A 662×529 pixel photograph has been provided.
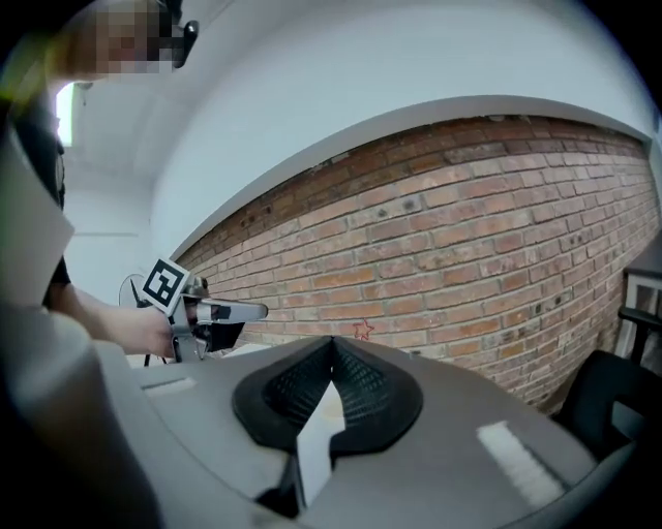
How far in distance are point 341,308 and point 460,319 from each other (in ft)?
1.272

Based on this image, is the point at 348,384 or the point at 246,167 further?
the point at 246,167

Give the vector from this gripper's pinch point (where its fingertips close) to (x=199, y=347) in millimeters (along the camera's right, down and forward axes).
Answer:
(-182, 68, 57)

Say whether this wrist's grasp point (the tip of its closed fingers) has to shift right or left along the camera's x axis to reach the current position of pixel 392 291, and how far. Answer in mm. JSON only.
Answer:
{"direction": "right", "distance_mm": 191}

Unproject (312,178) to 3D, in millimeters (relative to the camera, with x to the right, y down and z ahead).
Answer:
(-76, -317, 545)

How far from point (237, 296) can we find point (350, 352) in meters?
0.879

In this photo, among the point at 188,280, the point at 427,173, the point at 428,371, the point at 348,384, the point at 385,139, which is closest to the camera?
the point at 428,371

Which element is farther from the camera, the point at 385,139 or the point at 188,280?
the point at 385,139

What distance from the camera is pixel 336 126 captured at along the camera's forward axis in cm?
35.4

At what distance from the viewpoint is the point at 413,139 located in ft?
1.301

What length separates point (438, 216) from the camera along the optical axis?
397 mm

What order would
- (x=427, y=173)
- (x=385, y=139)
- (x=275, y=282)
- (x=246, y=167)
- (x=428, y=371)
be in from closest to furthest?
(x=428, y=371)
(x=427, y=173)
(x=385, y=139)
(x=246, y=167)
(x=275, y=282)

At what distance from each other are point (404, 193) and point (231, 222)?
0.847 meters

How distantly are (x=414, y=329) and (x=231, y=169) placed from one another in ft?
3.026

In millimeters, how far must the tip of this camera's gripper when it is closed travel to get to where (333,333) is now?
492

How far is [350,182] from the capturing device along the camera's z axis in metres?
0.492

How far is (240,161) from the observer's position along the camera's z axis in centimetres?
51.2

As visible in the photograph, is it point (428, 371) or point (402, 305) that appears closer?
point (428, 371)

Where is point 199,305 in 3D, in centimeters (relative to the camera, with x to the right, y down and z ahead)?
(-18.5, 6.0, 17.3)

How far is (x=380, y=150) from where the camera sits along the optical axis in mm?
443

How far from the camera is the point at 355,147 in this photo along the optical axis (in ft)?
1.422

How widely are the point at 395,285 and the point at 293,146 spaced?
1.761 ft

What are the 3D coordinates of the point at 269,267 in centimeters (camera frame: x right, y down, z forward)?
(-27.9, 2.2, 65.6)

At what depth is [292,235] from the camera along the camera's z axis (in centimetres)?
59.8

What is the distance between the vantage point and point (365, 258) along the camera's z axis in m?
0.490

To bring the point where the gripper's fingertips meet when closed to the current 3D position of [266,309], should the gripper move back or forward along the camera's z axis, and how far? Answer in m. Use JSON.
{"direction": "forward", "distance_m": 0.125}

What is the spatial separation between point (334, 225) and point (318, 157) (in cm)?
23.5
